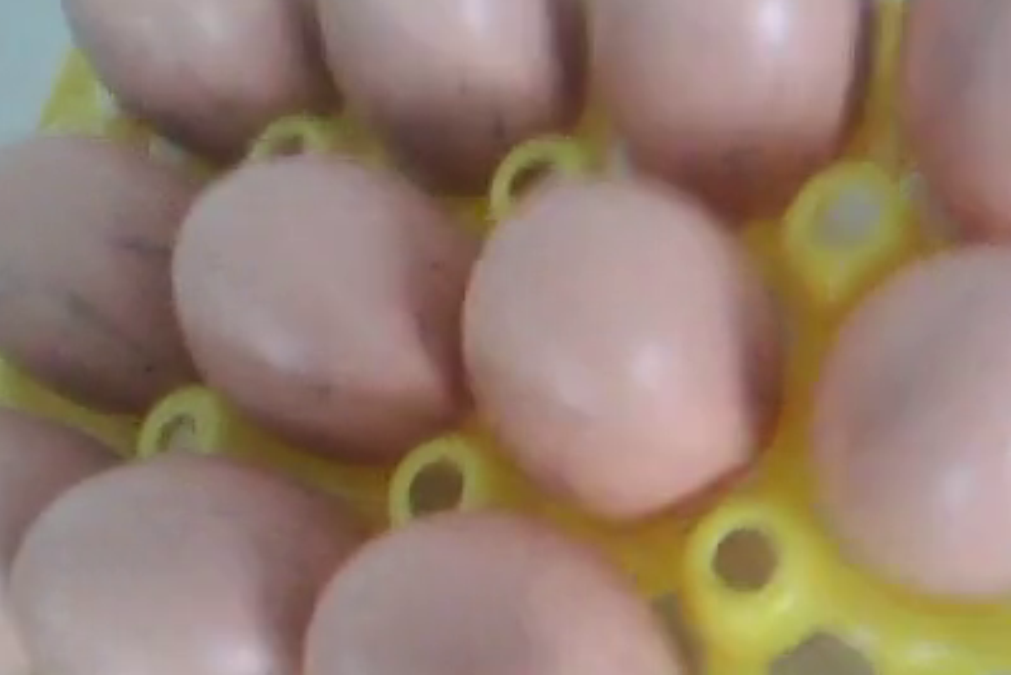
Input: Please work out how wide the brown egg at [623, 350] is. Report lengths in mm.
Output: That'd be about 44 mm.
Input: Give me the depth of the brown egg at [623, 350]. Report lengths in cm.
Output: The camera is 15.5 cm from the brown egg at [623, 350].
